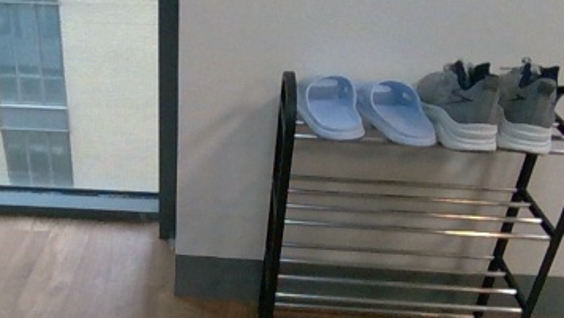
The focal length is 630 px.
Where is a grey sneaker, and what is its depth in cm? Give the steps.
Location: (457, 95)
Edge pixels: (422, 106), (496, 106)
Size in pixels = 496 - 422 = 74 px
Real size ≈ 11.5 cm
Depth = focal length · real size / size in pixels = 630 · 11.5 / 74 = 97.9 cm
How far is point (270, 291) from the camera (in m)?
1.190
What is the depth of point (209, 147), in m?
1.239
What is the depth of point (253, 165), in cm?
124.1
